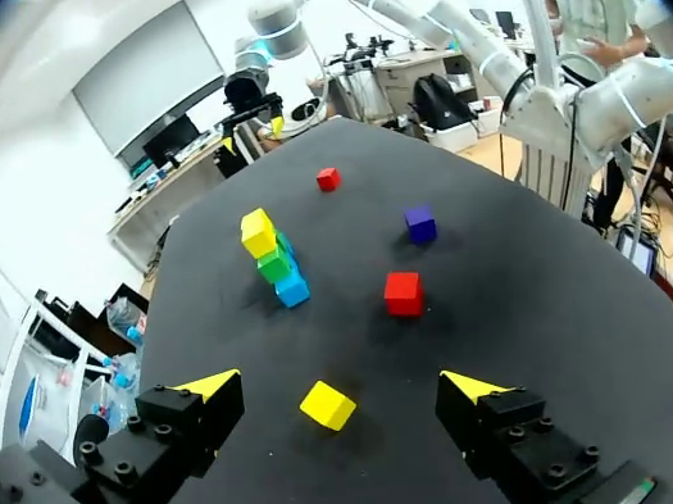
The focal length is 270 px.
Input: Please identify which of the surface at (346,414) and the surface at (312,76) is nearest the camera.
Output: The surface at (346,414)
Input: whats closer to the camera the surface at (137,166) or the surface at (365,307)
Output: The surface at (365,307)
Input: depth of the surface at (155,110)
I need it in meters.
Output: 2.442 m
